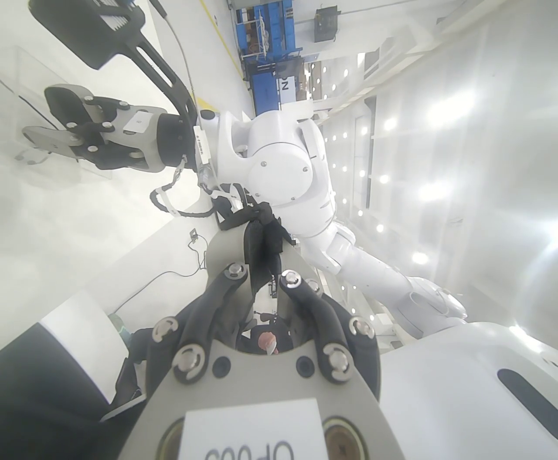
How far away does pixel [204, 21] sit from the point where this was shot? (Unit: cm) 264.8 cm
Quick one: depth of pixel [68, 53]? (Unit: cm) 26.0 cm
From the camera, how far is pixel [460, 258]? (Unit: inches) 160.1 in
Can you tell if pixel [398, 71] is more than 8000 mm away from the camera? No
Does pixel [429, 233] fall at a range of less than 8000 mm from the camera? Yes
